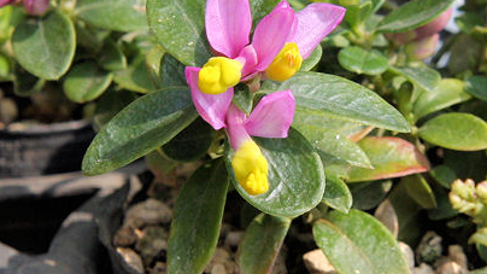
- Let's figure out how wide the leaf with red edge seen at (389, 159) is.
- 0.7 centimeters.
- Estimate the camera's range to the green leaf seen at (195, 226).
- 17.0 centimeters.
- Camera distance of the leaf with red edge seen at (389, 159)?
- 17.8 centimeters.
